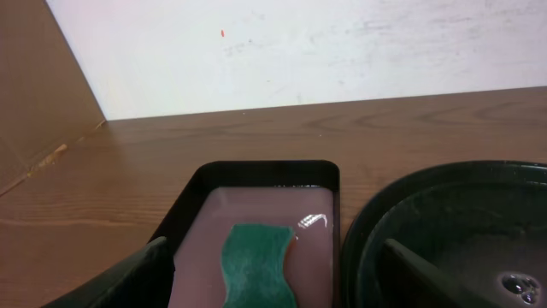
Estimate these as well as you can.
Point (x=88, y=276) has a depth from the camera of 300 mm.
Comparing how far the large round black tray at (x=444, y=175) and the white wall at (x=341, y=52) are from the camera, the farther is the white wall.
The distance from the camera to point (x=221, y=189) comes out to 396 mm.
Point (x=323, y=128) appears at a camera distance of 508 mm.
In camera coordinates, the dark maroon rectangular tray at (x=256, y=201) has a depth of 365 mm.
